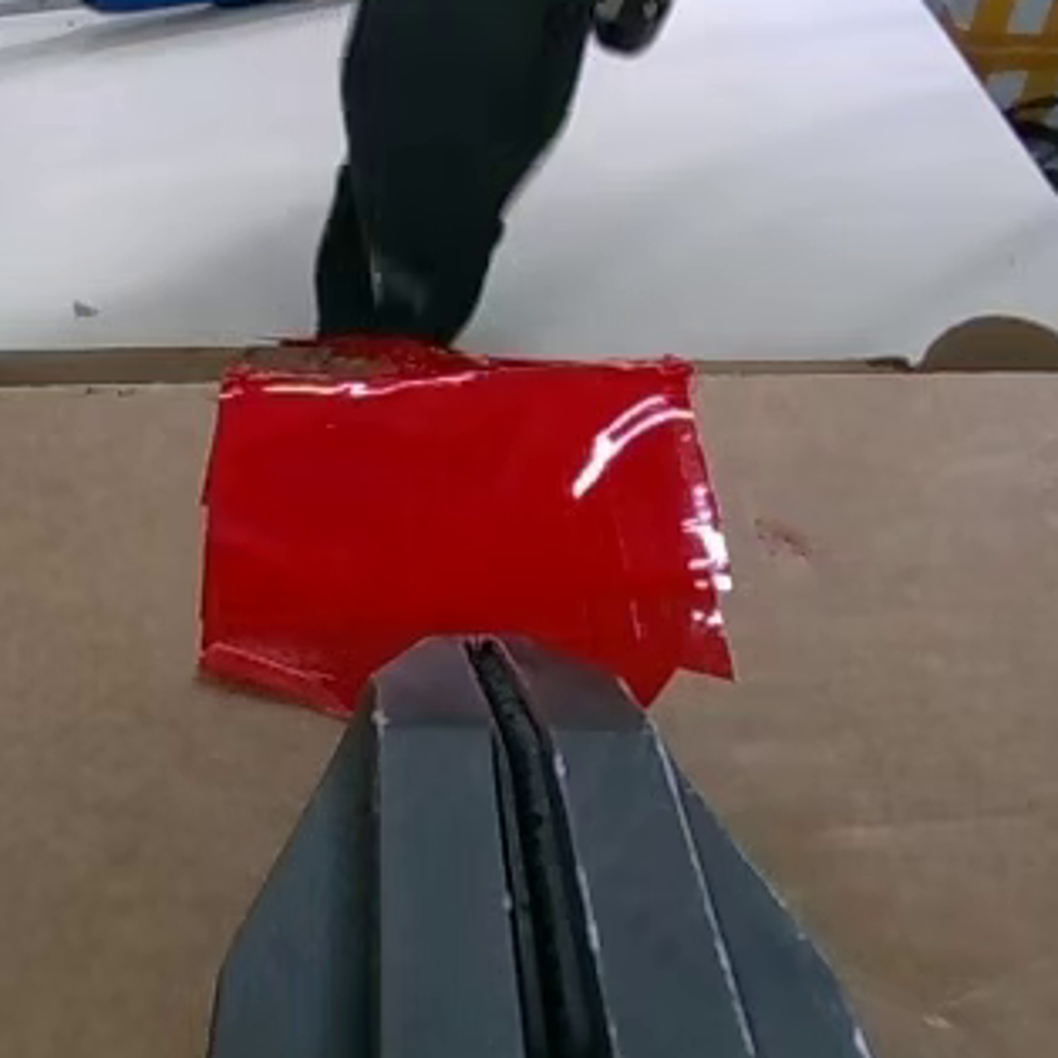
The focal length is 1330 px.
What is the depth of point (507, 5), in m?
0.173
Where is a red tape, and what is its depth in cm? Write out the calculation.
Position in the image: (456, 520)
Edges: (203, 529), (722, 529)
Size in pixels = 722 - 203 = 519 px
Actual size: about 4.9 cm
Distance from the camera = focal length * actual size / size in pixels = 1330 * 4.9 / 519 = 12.6 cm
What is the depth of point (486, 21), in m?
0.174
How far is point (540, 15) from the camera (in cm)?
17.3
